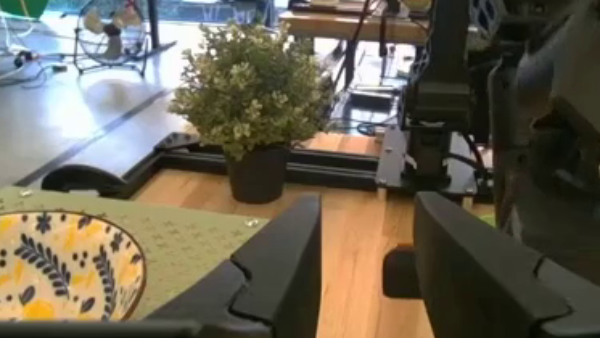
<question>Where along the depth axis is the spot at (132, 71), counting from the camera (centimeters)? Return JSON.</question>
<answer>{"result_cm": 423.3}</answer>
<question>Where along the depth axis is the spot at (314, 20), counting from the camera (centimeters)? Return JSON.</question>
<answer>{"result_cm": 163.5}</answer>
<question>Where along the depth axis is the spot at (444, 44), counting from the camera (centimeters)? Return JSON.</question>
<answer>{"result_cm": 56.5}</answer>
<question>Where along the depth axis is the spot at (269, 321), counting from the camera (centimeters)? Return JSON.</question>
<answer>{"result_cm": 6.0}</answer>
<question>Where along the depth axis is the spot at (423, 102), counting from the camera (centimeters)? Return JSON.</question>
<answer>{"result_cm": 60.8}</answer>
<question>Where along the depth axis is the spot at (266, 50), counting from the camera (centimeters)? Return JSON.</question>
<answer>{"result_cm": 55.7}</answer>
